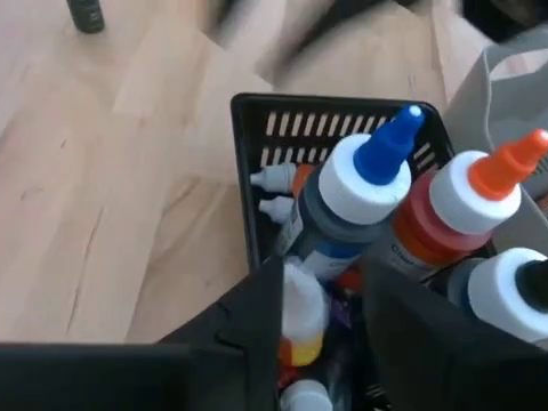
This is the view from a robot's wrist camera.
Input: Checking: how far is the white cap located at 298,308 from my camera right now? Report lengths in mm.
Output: 130 millimetres or so.
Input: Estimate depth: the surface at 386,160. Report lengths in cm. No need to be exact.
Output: Approximately 10 centimetres.
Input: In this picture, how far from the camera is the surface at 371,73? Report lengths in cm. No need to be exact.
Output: About 28 centimetres.
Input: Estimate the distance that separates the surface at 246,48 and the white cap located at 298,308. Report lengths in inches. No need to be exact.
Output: About 8 inches.
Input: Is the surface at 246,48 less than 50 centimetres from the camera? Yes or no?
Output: Yes
